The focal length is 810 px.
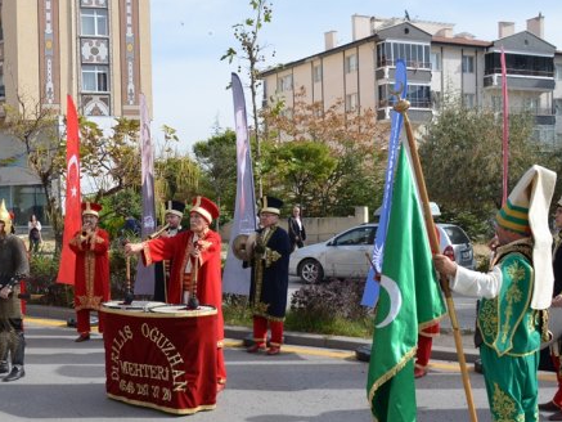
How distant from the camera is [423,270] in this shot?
4.96m

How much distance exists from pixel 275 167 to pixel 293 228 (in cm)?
272

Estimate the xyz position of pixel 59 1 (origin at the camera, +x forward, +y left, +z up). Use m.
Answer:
(38.42, 10.56, 9.99)

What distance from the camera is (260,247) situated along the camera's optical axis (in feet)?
33.7

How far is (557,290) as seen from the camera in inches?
282

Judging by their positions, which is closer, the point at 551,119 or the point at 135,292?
the point at 135,292

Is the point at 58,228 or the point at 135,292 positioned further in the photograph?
the point at 58,228

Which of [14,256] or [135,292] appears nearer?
[14,256]

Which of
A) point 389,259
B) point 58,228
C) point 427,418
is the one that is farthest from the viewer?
point 58,228

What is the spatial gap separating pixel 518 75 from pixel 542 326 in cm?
5523

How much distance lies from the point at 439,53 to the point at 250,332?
4748cm

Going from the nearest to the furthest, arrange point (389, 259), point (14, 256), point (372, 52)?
point (389, 259) < point (14, 256) < point (372, 52)

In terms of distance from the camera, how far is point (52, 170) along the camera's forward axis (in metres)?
16.1

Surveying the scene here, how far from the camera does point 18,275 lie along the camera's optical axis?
8472 millimetres

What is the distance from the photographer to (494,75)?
57156mm

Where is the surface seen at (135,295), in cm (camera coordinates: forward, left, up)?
(1213, 220, -128)

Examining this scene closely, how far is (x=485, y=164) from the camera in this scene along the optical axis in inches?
1134

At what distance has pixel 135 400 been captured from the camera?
7.34 m

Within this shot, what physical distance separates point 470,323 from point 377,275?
3772 millimetres

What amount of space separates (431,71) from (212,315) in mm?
49646

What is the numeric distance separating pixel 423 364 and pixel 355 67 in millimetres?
48034

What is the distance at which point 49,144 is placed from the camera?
19411 mm

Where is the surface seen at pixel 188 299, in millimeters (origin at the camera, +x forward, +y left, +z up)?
(7421, 854, -814)
